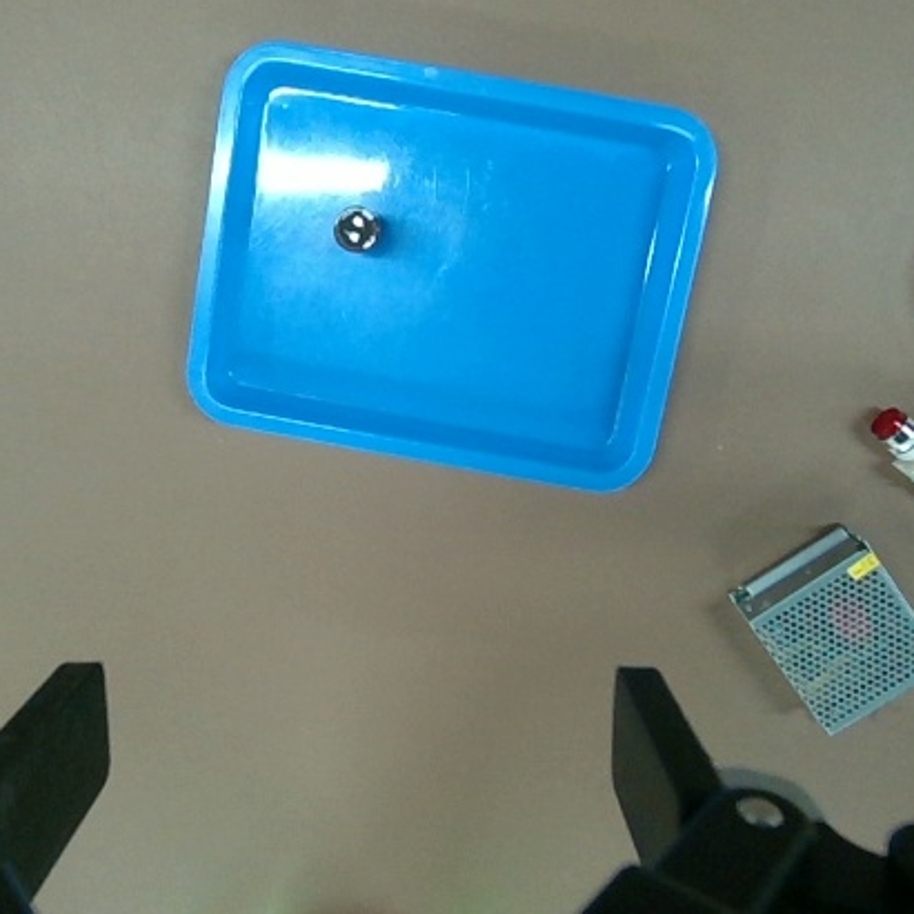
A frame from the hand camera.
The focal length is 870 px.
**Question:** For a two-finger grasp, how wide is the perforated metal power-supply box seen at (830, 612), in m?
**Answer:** 0.099 metres

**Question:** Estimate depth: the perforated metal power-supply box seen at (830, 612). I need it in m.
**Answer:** 0.608 metres

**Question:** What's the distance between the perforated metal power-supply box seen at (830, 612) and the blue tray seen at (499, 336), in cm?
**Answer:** 30.6 centimetres

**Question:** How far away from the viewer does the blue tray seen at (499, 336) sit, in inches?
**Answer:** 24.6 inches

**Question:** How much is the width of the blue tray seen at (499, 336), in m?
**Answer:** 0.333 metres

